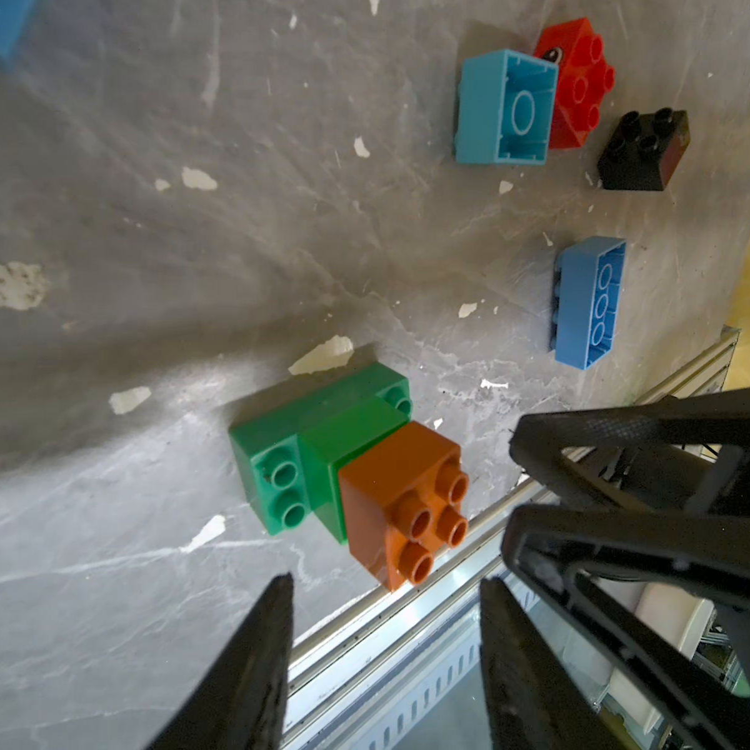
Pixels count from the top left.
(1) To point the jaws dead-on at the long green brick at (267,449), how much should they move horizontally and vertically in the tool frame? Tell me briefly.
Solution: Roughly 3.4 centimeters left and 0.9 centimeters up.
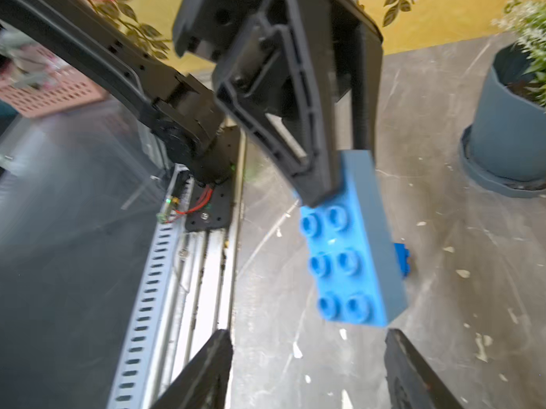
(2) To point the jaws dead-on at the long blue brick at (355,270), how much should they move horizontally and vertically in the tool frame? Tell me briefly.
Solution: Roughly 1.9 centimeters right and 1.9 centimeters up.
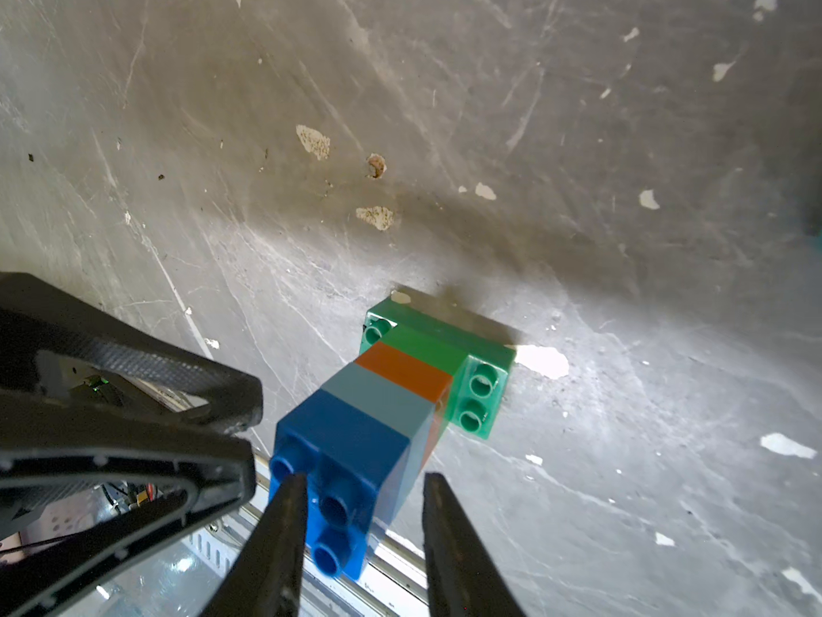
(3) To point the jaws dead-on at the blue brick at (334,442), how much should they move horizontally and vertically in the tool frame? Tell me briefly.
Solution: Roughly 0.7 centimeters left and 0.2 centimeters up.
